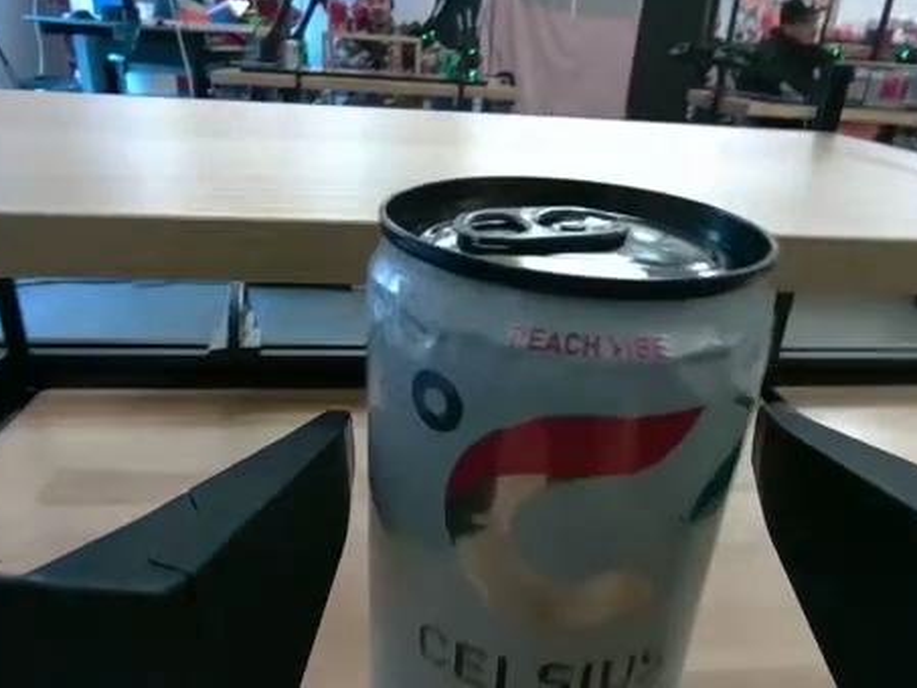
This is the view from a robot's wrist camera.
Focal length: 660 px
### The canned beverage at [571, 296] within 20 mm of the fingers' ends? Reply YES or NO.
NO.

